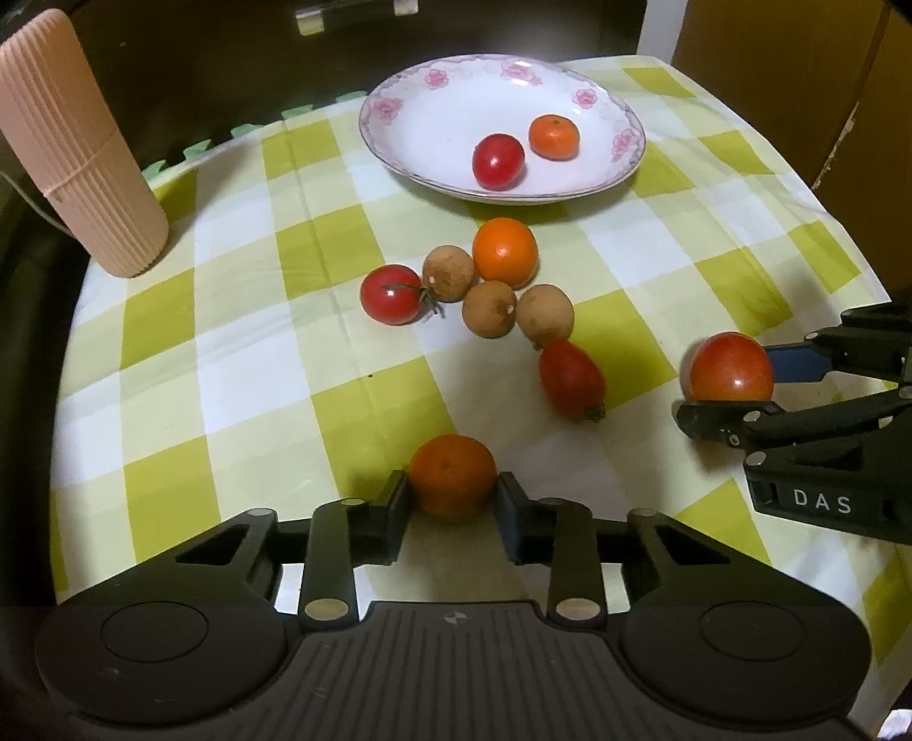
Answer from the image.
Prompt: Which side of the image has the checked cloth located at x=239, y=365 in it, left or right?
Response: Left

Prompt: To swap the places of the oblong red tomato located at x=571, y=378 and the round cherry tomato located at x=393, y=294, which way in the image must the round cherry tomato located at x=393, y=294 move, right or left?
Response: Right

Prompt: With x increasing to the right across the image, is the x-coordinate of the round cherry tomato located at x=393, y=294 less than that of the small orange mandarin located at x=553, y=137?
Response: Yes

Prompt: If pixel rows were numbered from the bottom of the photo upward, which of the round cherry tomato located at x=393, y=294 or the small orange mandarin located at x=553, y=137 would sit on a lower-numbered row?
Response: The round cherry tomato

